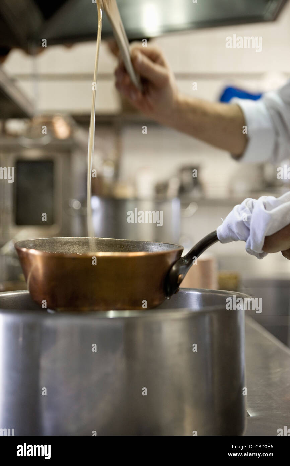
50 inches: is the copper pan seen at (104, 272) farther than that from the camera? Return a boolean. False
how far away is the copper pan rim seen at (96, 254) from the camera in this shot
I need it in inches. ~31.3 inches
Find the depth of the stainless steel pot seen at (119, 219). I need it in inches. ~80.4 inches
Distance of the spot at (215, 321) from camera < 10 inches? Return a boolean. False
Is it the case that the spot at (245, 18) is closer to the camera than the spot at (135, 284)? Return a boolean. False
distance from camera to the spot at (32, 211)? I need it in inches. ~113.6 inches
